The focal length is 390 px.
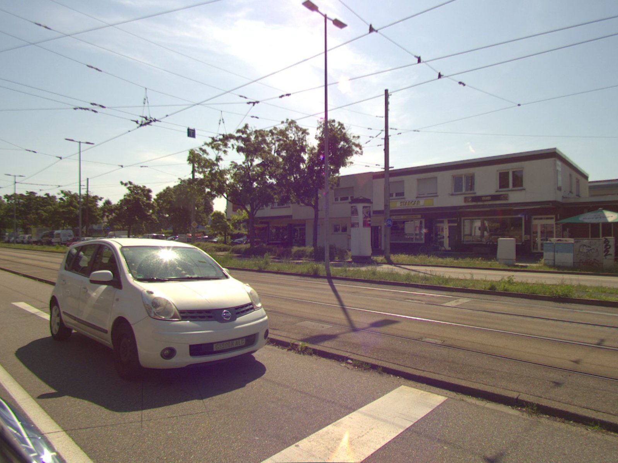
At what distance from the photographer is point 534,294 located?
940cm

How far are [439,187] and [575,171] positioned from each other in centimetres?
1069

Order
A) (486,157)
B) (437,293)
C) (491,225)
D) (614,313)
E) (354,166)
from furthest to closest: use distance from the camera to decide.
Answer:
1. (354,166)
2. (491,225)
3. (486,157)
4. (437,293)
5. (614,313)

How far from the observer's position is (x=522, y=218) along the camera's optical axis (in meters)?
26.9

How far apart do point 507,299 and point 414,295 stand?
2.23m

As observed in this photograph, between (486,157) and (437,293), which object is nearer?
(437,293)

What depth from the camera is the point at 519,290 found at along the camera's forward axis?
9726mm

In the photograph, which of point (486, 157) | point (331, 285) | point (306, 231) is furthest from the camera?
point (306, 231)

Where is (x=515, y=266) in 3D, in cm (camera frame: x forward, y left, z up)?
(1962, -1072, -179)

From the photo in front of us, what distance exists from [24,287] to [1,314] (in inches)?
229

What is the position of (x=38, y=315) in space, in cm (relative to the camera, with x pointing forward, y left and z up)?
(807, 551, -167)

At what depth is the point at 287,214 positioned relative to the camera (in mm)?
41036

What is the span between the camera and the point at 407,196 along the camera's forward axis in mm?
31129

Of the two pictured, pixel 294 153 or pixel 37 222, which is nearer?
pixel 294 153

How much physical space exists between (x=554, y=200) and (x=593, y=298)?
59.6 feet

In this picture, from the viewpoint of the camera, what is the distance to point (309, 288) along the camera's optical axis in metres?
11.7

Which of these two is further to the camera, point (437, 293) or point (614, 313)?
point (437, 293)

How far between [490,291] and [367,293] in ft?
10.7

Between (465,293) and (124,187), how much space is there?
54.8 meters

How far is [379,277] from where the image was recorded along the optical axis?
508 inches

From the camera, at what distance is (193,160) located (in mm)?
34080

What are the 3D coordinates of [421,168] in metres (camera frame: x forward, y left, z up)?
(30.18, -8.97, 4.86)

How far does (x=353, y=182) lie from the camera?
3486 centimetres
